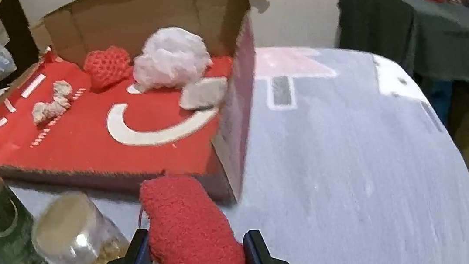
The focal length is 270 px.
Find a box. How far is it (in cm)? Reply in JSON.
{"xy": [119, 137], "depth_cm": 28.1}
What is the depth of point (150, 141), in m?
0.266
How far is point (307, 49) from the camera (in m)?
0.350
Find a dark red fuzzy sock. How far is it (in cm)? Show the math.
Location: (196, 249)
Edges: (153, 256), (236, 239)
Size in the image = sqrt((236 - 153)^2 + (256 - 239)^2) = 85 px
True size: about 3.5 cm
Distance from the camera = focal length * true size / size in the image = 270 * 3.5 / 85 = 11.1 cm
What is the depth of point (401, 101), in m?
0.238
